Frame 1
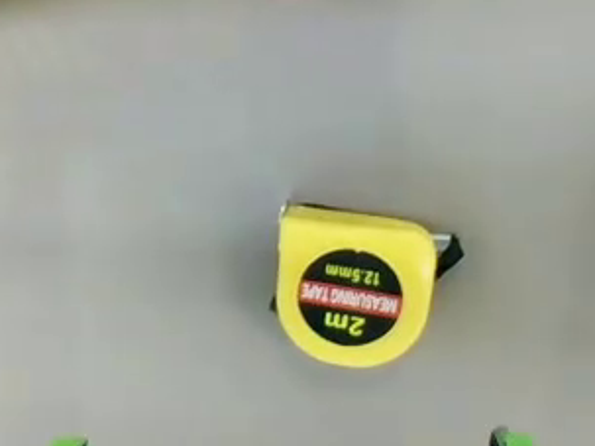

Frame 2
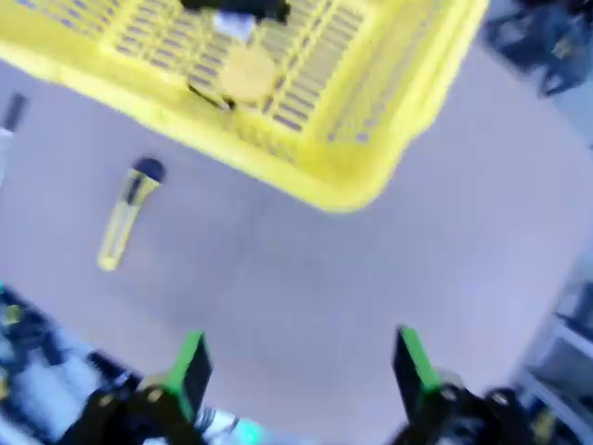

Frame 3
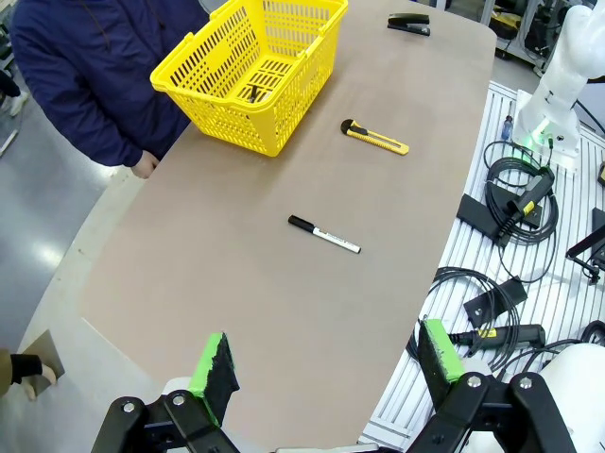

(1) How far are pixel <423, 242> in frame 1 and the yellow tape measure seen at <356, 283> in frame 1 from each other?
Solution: 29 mm
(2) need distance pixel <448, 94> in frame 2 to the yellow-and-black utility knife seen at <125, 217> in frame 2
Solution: 402 mm
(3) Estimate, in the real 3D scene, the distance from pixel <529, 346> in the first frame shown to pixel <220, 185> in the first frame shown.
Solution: 143 mm
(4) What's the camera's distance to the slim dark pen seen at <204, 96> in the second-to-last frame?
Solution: 334 mm
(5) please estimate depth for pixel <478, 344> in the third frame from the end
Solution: 284 mm
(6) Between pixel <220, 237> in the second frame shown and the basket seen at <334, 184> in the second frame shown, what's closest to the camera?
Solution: The basket seen at <334, 184> in the second frame shown
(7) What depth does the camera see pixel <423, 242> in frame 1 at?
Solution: 257 mm
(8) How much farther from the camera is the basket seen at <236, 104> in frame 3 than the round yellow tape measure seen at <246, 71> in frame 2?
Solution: 169 mm
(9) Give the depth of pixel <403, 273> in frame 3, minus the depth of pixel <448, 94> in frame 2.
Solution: 198 mm
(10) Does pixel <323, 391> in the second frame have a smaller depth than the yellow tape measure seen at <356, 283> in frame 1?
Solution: No
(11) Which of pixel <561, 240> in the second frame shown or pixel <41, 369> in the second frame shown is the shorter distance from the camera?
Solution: Pixel <561, 240> in the second frame shown
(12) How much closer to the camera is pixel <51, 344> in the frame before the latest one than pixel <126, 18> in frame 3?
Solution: 79 mm
